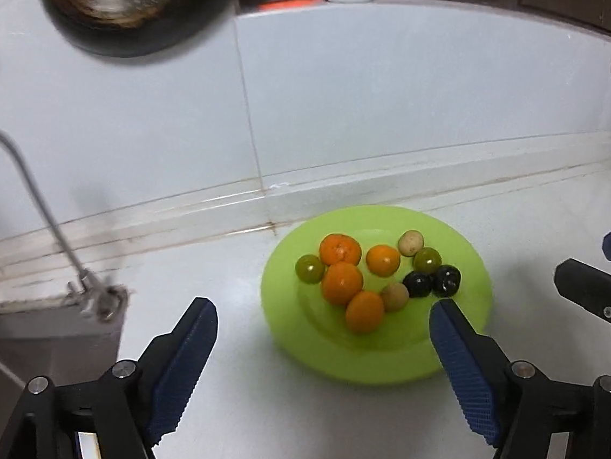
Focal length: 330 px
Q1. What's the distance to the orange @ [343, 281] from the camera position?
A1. That's 28.4 centimeters.

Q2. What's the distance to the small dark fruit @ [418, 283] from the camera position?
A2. That's 29.1 centimeters.

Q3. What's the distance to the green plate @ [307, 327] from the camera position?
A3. That's 27.6 centimeters.

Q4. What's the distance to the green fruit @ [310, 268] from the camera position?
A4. That's 31.3 centimeters.

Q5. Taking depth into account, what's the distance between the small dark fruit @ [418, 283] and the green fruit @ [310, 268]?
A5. About 10.2 centimeters apart.

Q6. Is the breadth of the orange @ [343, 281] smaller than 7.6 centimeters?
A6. yes

